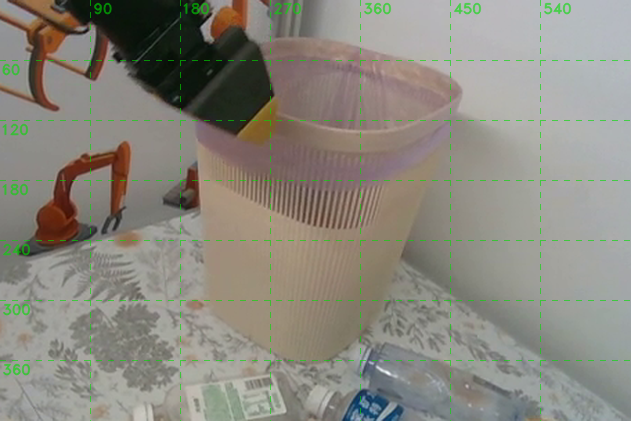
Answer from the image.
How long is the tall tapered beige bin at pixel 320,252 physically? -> 37.2 centimeters end to end.
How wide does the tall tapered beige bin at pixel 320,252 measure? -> Around 24.3 centimeters across.
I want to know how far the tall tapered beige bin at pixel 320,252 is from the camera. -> I'd estimate 53.2 centimeters.
